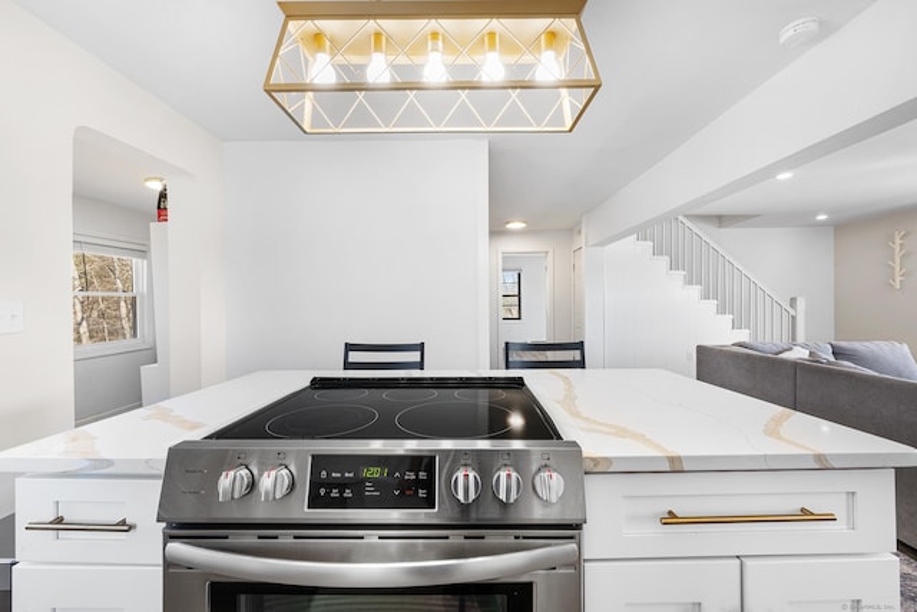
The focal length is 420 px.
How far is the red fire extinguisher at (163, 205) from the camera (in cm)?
320.5
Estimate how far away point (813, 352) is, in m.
3.562
